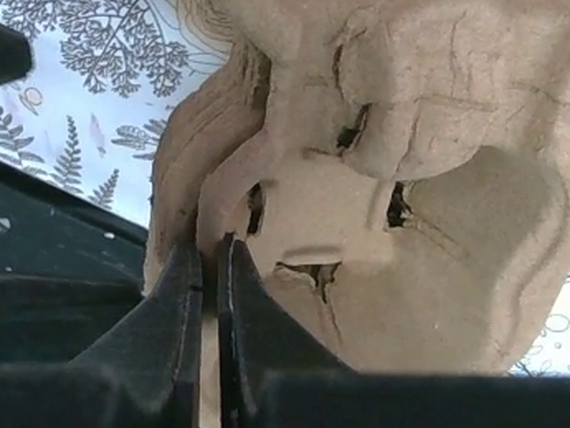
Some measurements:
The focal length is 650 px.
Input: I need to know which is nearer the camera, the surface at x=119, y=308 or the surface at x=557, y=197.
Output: The surface at x=119, y=308.
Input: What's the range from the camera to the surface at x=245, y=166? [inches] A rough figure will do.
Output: 5 in.
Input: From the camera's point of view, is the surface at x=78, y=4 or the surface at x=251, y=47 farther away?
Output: The surface at x=78, y=4.
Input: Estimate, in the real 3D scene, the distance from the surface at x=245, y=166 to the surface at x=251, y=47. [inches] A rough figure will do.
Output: 1 in.
